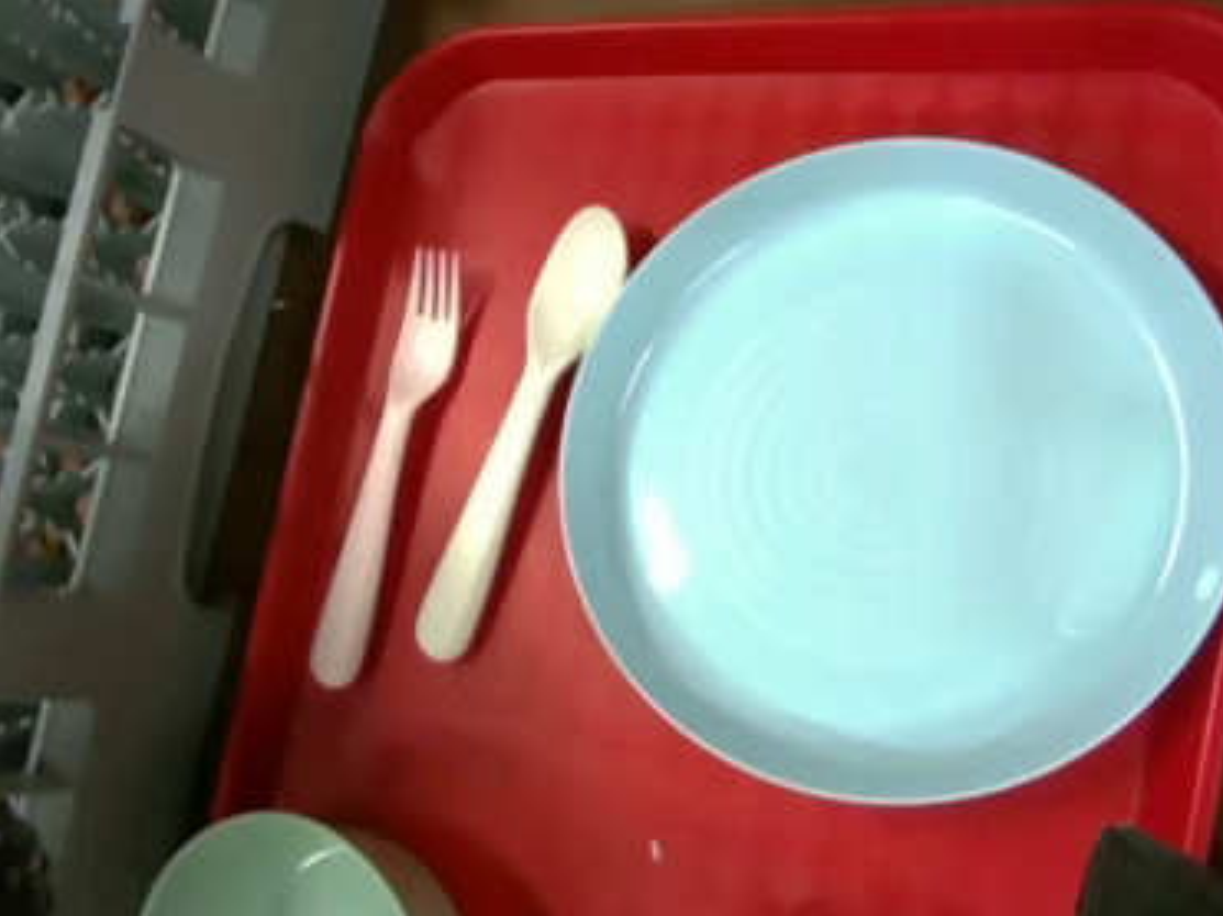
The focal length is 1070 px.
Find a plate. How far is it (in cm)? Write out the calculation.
Position in the image: (908, 462)
Endpoints: (908, 140), (908, 802)
Apparent size = 802 - 140 = 662 px
Actual size ≈ 18.3 cm
Depth = focal length * actual size / apparent size = 1070 * 18.3 / 662 = 29.6 cm
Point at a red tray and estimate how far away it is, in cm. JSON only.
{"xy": [674, 891], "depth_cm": 32.0}
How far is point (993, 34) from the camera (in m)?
0.307
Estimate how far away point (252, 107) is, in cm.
37.8
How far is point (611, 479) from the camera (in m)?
0.337
